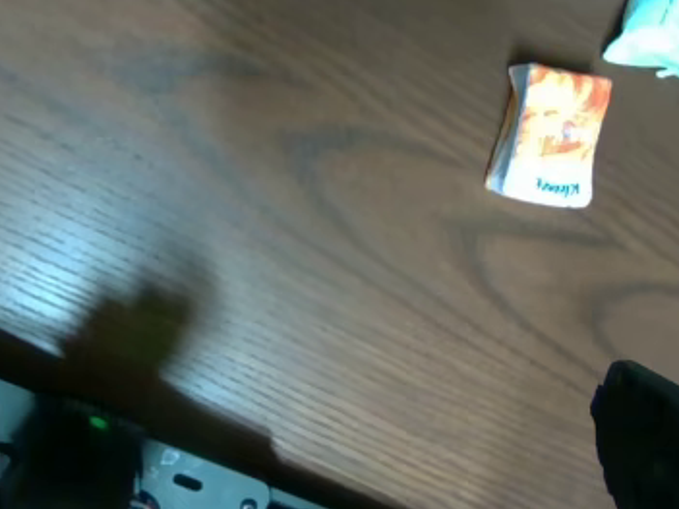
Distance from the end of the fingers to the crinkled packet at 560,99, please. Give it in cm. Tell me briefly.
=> The crinkled packet at 560,99 lies roughly 28.9 cm from the fingertips.
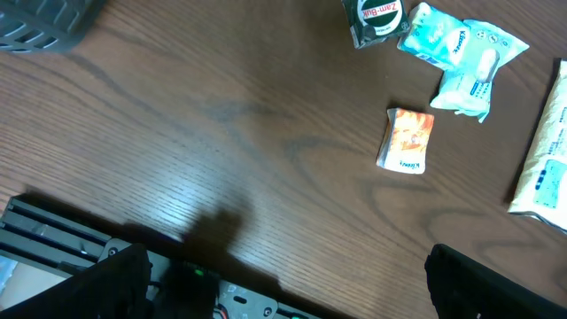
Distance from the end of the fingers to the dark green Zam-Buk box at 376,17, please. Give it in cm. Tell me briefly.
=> The dark green Zam-Buk box at 376,17 lies roughly 32.3 cm from the fingertips.
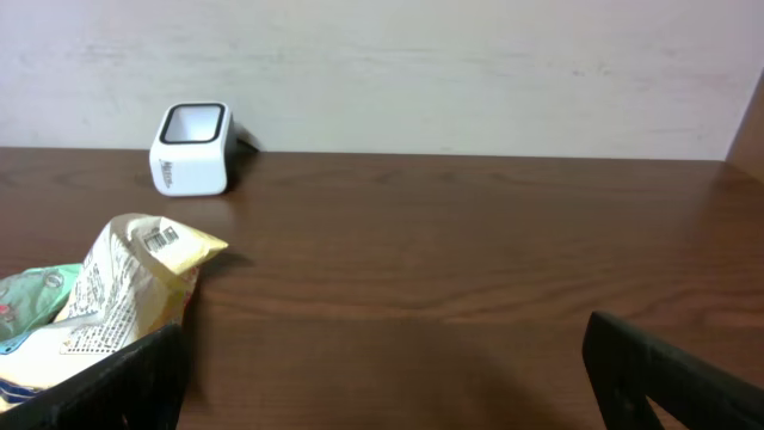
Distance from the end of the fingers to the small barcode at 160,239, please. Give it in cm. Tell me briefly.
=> The small barcode at 160,239 lies roughly 28.5 cm from the fingertips.
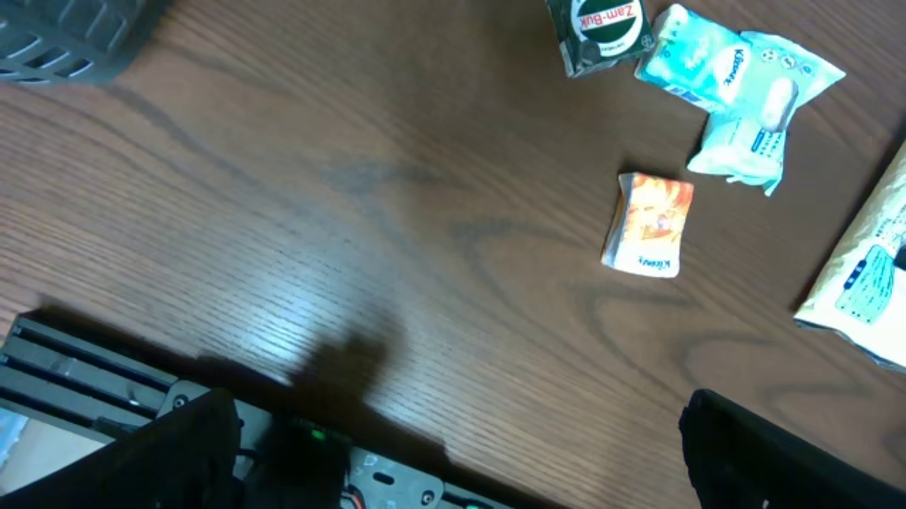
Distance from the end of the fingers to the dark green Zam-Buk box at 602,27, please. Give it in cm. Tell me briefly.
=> The dark green Zam-Buk box at 602,27 lies roughly 32.3 cm from the fingertips.
